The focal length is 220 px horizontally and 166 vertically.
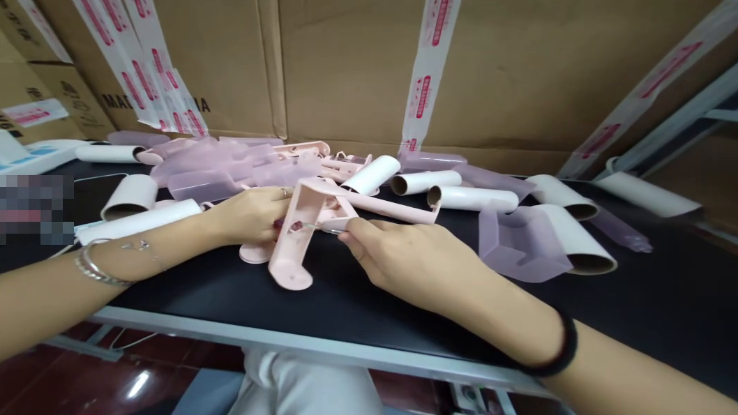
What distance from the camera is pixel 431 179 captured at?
0.35 metres

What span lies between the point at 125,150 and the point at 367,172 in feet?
1.42

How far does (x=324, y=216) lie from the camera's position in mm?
274

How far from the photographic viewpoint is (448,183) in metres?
0.37

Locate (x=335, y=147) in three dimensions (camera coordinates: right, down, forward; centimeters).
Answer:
(-7.0, -16.5, 44.1)

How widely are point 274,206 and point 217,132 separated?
1.229 feet

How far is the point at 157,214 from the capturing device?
19.4 centimetres

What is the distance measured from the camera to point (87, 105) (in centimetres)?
30.8

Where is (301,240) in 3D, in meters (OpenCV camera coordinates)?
(-0.065, 0.042, 0.210)

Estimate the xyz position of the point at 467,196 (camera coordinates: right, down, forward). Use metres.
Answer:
(0.126, -0.021, 0.330)

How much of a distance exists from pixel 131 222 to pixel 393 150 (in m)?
0.43

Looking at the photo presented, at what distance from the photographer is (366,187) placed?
0.32m

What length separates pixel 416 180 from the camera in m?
0.35

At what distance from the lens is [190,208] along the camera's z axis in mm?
210

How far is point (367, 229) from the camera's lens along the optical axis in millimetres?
173

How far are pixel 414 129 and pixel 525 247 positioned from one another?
0.29 m

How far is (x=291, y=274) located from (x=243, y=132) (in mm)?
393

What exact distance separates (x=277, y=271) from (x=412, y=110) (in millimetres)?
393
